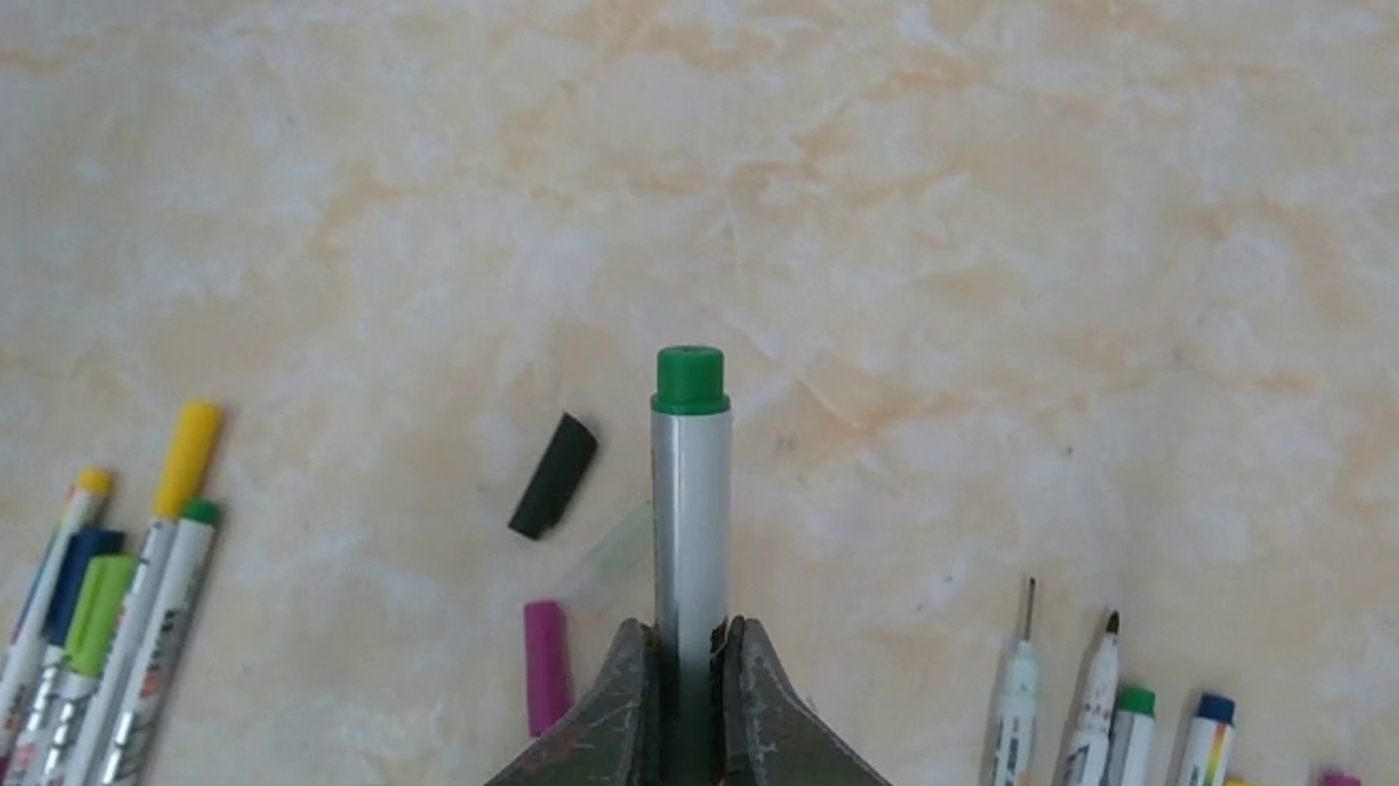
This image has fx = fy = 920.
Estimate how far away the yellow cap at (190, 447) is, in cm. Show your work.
Real size ≈ 4.1 cm
Endpoints: (169, 518), (205, 402)
Size in pixels = sqrt((205 - 169)^2 + (518 - 402)^2) = 121 px
Distance = focal length * real size / size in pixels = 920 * 4.1 / 121 = 31.2 cm
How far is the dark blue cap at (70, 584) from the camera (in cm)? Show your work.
Real size ≈ 4.0 cm
Endpoints: (42, 631), (105, 528)
Size in pixels = sqrt((105 - 42)^2 + (631 - 528)^2) = 121 px
Distance = focal length * real size / size in pixels = 920 * 4.0 / 121 = 30.4 cm
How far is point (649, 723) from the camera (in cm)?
9.9
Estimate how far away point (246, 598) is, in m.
0.307
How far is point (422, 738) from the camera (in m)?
0.289
